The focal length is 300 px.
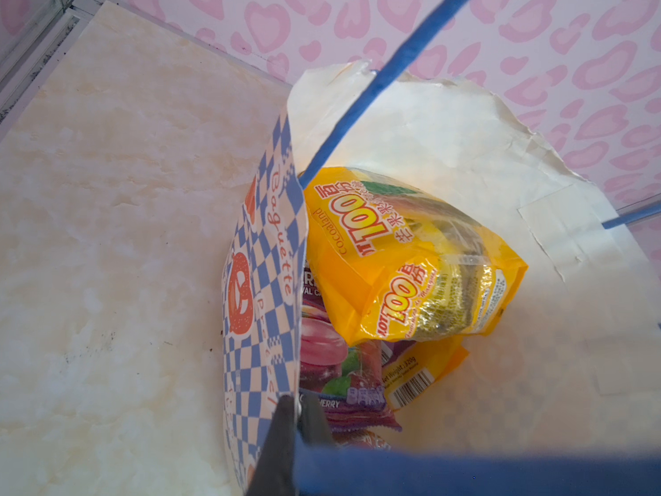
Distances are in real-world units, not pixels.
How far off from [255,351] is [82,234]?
0.915ft

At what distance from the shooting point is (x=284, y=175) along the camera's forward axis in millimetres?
112

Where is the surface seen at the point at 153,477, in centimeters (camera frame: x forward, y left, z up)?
(25.5, 16.0, -19.3)

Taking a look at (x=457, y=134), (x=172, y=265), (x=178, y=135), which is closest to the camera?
(x=457, y=134)

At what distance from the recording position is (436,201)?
25.9 centimetres

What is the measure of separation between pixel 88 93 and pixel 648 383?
59.2 cm

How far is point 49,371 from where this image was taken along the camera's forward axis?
0.242 meters

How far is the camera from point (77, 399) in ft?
0.805

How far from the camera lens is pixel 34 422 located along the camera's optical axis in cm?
22.7

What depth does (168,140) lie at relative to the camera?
0.373 m

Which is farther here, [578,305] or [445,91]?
[578,305]

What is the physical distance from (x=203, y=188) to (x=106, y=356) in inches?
8.16

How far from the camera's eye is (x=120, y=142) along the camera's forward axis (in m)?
0.340

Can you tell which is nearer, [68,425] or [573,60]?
[68,425]

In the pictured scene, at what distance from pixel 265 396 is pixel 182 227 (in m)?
0.278

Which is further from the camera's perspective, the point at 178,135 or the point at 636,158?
the point at 636,158

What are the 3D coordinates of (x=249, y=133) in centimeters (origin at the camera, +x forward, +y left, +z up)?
(44.0, 12.6, 16.4)

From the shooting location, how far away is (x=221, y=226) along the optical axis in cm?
36.7

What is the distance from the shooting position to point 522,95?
1.834 ft

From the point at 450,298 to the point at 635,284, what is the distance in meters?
0.139

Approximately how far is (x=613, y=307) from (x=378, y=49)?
44.7cm

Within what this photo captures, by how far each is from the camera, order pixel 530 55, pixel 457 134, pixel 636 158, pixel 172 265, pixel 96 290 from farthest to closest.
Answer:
1. pixel 636 158
2. pixel 530 55
3. pixel 172 265
4. pixel 96 290
5. pixel 457 134

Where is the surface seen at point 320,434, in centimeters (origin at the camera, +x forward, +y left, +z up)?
(7.6, 0.3, -4.4)
